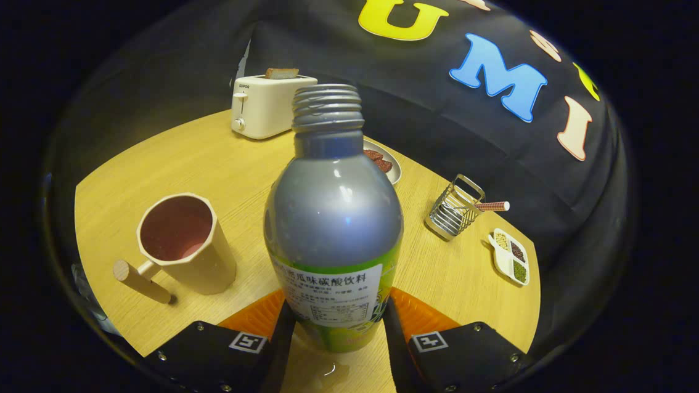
distance camera the small plate located at column 391, row 166
Use m.
0.442
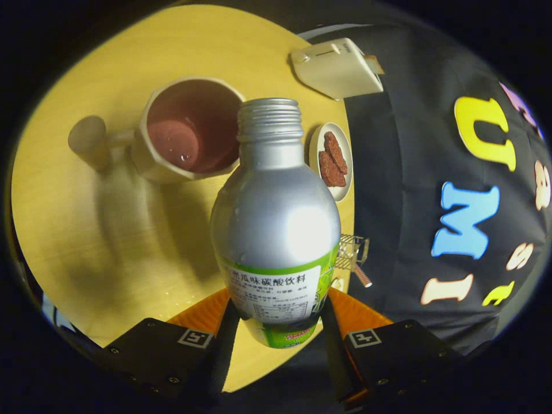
distance camera the spot at pixel column 323, row 314
Use m.
0.109
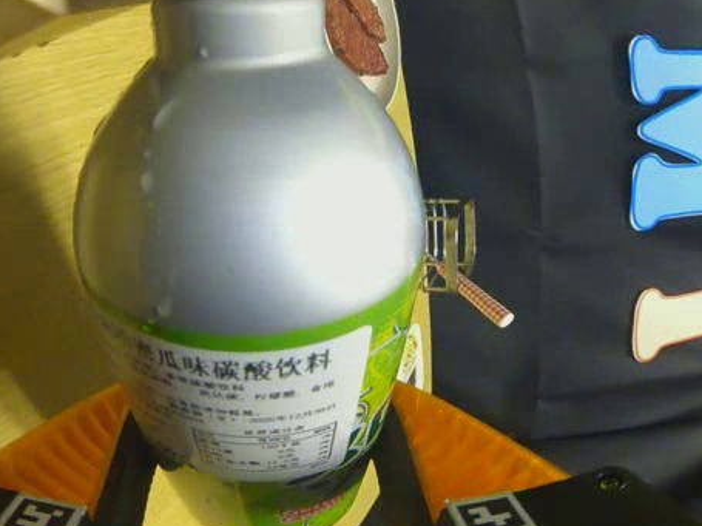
distance camera the green-and-white label located at column 247, row 409
Use m.
0.087
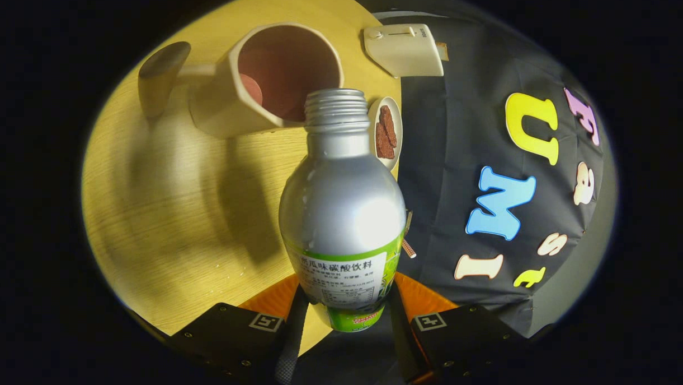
distance camera the small white dish located at column 386, row 131
Use m.
0.448
